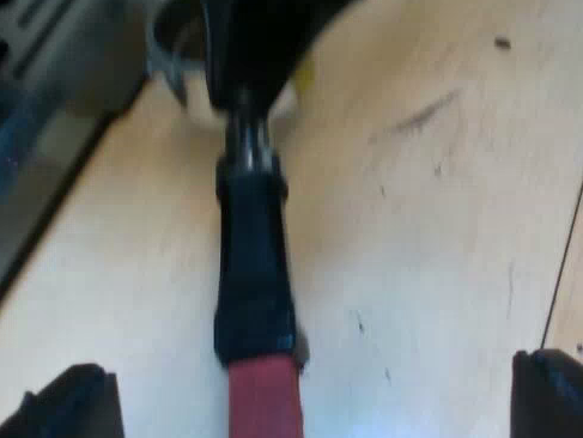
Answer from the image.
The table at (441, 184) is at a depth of 38.7 centimeters.
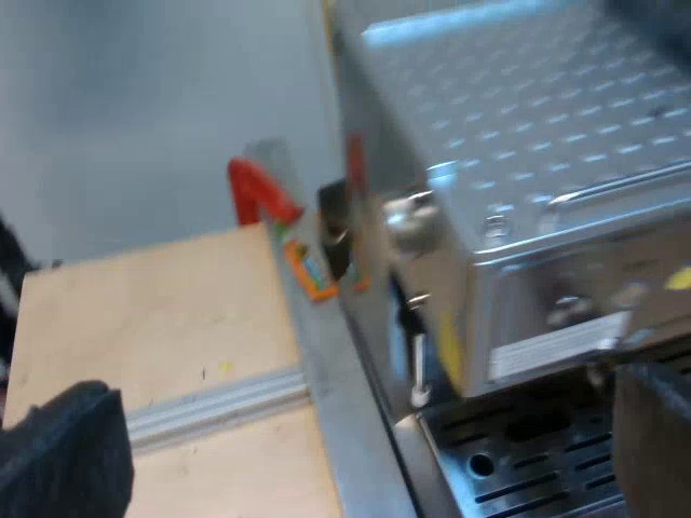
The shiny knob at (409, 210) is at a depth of 33.0 centimeters.
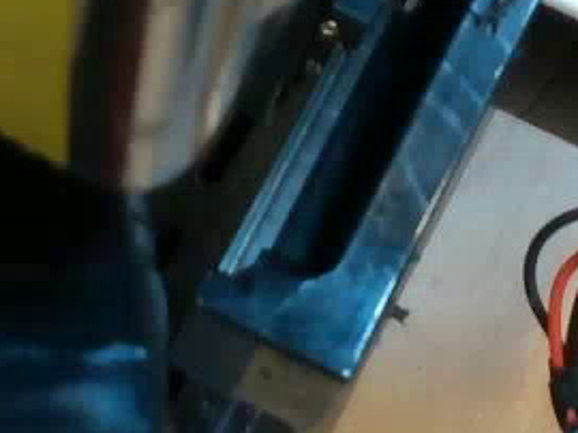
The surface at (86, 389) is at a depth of 8.7 centimeters.
